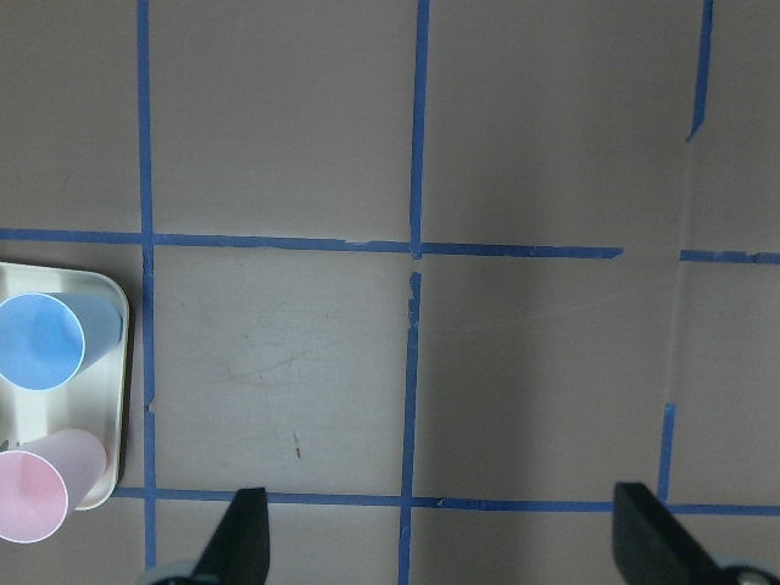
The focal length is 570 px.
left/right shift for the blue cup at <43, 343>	31.3 centimetres to the left
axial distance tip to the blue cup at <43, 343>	31.8 centimetres
